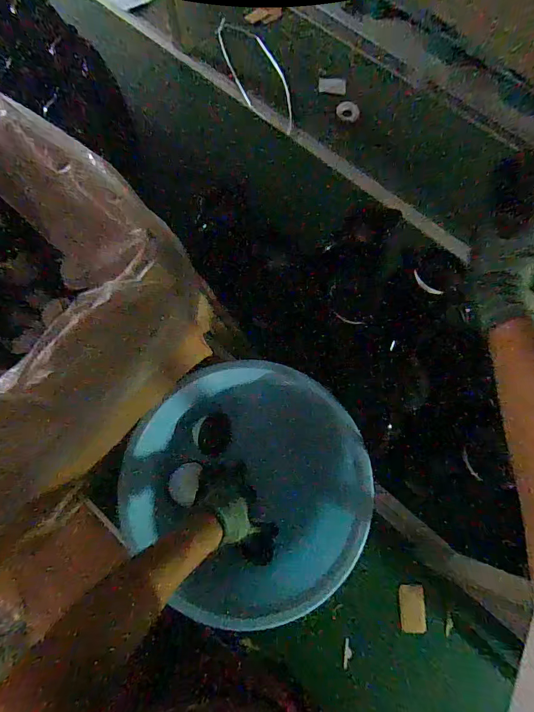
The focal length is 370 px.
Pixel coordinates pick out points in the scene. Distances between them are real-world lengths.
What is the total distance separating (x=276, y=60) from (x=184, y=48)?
24.9 centimetres

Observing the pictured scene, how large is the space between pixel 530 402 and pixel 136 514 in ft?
1.78

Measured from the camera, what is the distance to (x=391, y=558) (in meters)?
0.67

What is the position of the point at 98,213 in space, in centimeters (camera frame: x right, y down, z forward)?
(-15.9, -13.5, 35.3)

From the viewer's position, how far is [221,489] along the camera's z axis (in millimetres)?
620

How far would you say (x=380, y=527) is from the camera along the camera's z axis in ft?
2.28

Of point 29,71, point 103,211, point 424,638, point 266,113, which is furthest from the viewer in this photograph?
point 266,113

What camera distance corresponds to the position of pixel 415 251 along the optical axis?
0.58 m

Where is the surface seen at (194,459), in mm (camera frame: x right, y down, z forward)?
(-124, 177, 633)

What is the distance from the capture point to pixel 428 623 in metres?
0.62

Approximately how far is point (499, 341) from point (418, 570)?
1.511 feet

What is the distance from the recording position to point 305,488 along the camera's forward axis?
1.989 ft

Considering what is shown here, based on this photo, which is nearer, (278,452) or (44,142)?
(44,142)

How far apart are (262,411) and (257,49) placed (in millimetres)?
981

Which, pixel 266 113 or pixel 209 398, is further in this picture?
pixel 266 113

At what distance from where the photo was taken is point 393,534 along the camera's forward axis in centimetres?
68.6

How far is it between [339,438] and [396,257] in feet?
1.01

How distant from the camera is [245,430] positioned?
0.65 metres

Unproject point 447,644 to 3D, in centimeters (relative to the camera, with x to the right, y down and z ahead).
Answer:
(29.1, 46.3, 59.8)

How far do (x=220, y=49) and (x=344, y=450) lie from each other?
109.1 centimetres

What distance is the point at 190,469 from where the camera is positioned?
2.063 ft

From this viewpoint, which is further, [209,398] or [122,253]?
[209,398]

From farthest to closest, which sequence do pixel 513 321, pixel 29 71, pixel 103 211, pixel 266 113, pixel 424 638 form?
pixel 266 113 > pixel 29 71 > pixel 424 638 > pixel 513 321 > pixel 103 211
